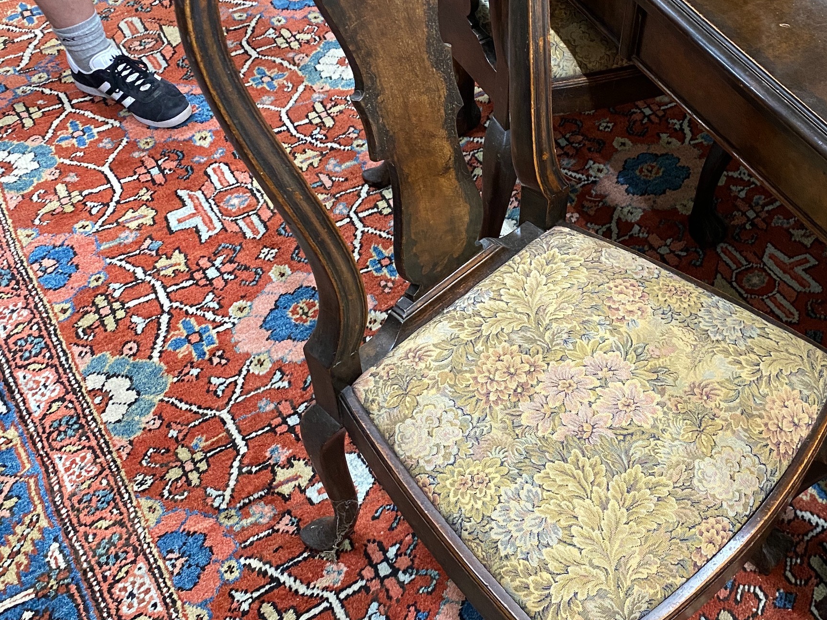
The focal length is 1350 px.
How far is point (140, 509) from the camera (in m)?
1.714
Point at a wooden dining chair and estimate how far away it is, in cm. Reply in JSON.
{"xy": [520, 330], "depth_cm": 142.4}
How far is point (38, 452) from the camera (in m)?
1.765
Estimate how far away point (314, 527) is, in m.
1.651
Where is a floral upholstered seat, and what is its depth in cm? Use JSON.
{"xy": [594, 428], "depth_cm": 135.4}
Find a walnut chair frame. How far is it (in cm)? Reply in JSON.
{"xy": [424, 177], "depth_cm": 136.6}
